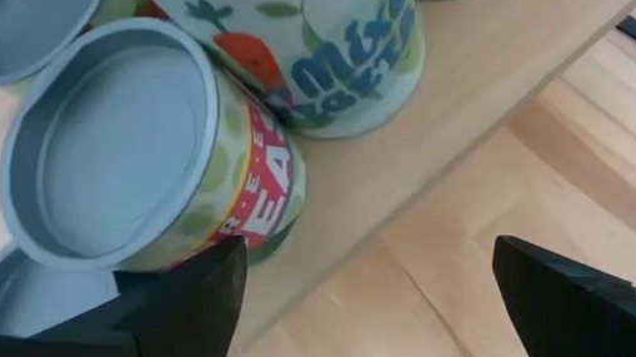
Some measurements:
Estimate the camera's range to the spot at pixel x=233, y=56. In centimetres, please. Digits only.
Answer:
9.5
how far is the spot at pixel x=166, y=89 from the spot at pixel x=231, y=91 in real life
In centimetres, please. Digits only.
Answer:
1.8
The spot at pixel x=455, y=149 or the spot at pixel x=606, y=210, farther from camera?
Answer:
spot at pixel x=606, y=210
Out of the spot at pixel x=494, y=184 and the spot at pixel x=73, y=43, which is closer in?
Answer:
spot at pixel x=73, y=43
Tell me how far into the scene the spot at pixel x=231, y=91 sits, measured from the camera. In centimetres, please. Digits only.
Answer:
9.8
